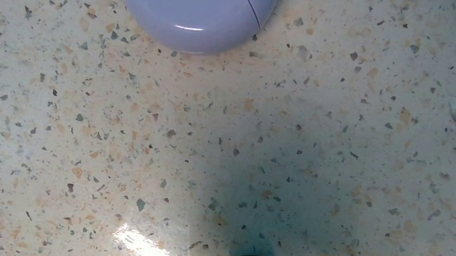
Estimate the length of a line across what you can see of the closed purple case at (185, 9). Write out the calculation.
True span ≈ 4.4 cm
Edge pixels: (128, 9), (273, 9)
Apparent span = 273 - 128 = 145 px
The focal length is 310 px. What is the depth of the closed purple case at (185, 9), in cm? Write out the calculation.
Distance = focal length × true span / apparent span = 310 × 4.4 / 145 = 9.4 cm
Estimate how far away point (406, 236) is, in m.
0.11
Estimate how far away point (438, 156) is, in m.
0.10
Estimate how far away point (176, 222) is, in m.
0.11
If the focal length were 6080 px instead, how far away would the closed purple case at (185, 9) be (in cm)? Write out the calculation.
Distance = focal length × true span / apparent span = 6080 × 4.4 / 145 = 184.5 cm
